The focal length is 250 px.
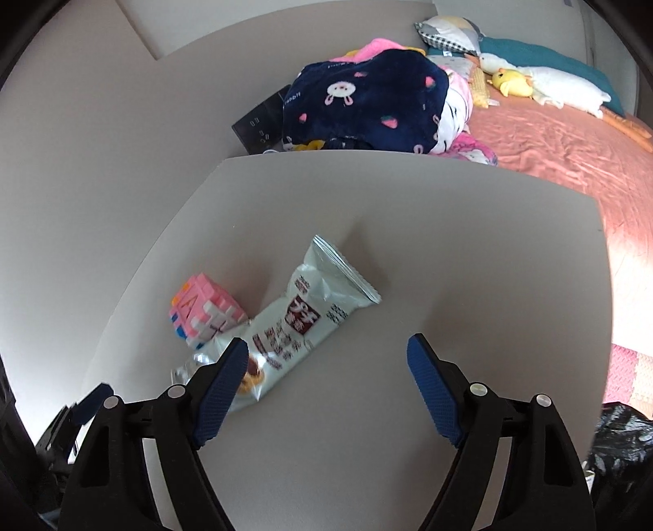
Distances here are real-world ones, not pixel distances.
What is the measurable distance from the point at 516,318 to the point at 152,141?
0.430 m

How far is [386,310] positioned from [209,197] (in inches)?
10.96

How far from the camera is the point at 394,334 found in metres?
0.131

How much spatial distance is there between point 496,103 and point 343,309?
43.20 inches

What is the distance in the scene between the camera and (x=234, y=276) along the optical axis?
0.655 feet

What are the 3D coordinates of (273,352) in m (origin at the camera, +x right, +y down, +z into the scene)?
(-0.029, 0.042, 0.129)

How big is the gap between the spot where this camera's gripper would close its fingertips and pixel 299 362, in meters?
0.025

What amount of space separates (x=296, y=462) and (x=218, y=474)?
63 millimetres

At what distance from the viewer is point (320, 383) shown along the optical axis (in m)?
0.131

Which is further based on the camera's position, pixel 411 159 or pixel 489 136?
pixel 489 136

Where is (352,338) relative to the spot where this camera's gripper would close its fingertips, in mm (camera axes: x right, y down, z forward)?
(13, -1, 9)

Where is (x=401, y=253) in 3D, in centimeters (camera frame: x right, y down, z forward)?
(4.8, -1.4, 15.5)

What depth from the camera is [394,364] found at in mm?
123

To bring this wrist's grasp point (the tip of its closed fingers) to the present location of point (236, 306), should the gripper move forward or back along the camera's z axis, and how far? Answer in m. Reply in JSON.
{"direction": "forward", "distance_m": 0.036}

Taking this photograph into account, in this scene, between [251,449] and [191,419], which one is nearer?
[191,419]

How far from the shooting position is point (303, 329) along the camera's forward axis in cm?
13.0

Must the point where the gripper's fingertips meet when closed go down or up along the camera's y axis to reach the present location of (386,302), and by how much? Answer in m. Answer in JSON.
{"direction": "up", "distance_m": 0.020}

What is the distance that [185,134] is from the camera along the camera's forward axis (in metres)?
0.286

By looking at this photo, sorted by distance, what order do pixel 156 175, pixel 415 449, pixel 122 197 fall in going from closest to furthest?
pixel 415 449 → pixel 122 197 → pixel 156 175

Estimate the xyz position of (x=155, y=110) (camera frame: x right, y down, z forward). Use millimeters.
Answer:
(-240, -230, 229)

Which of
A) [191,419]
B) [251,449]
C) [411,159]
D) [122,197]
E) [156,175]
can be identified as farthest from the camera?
[156,175]

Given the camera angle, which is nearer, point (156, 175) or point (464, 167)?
point (464, 167)

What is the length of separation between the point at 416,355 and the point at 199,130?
1.323 feet

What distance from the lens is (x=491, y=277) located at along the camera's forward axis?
12.5 centimetres

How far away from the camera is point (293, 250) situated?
190mm

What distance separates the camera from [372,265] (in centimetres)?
15.8
